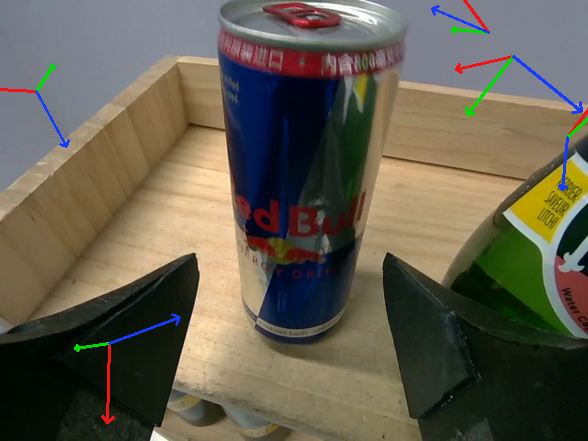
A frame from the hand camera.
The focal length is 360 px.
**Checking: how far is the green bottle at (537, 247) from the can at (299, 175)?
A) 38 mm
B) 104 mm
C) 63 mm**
C

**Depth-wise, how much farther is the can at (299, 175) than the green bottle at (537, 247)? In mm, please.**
21 mm

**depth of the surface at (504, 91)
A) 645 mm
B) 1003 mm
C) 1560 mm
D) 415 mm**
D

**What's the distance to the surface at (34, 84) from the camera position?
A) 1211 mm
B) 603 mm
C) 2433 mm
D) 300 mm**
B

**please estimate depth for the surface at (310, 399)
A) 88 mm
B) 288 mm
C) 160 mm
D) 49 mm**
C

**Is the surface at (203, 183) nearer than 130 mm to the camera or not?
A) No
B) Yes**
A

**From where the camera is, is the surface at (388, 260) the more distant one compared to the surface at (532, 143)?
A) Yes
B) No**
B

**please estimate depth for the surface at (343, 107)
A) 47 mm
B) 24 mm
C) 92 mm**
C

